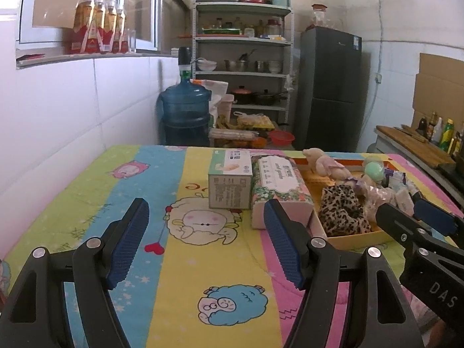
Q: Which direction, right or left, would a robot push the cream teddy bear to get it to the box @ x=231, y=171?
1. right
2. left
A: 2
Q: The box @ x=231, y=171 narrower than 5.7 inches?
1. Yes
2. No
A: 1
